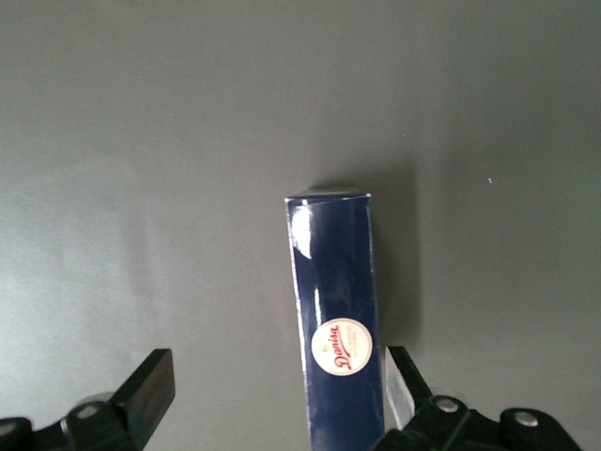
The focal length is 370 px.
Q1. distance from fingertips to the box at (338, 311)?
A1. 4 cm

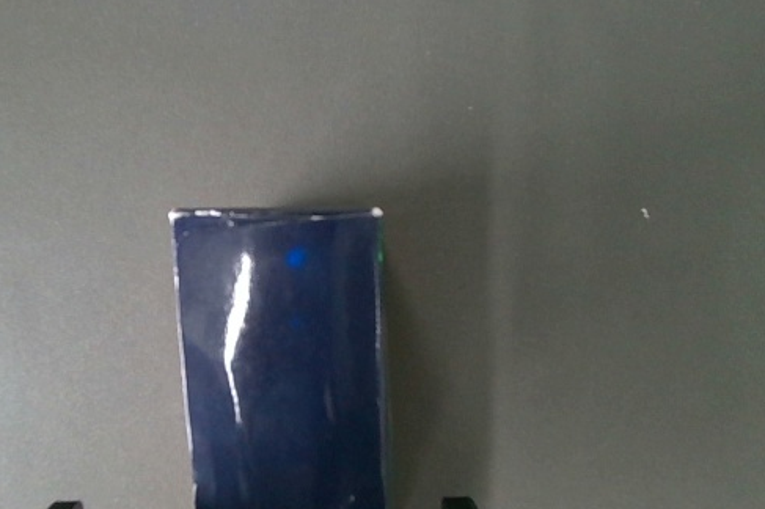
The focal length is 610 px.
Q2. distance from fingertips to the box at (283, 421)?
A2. 5 cm

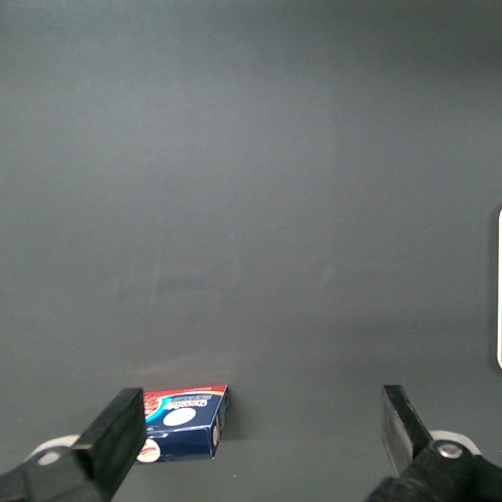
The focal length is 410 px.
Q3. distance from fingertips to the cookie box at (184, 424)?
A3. 39 cm

